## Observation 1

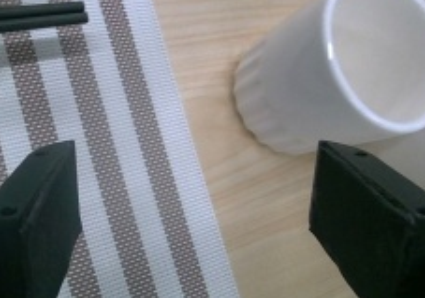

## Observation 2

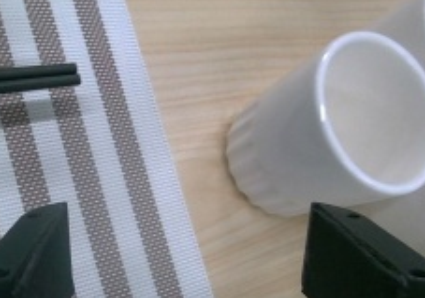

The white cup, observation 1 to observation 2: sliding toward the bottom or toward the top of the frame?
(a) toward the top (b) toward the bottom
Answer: b
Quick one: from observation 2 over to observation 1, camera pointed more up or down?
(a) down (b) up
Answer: a
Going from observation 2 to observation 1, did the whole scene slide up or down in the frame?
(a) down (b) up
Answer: b
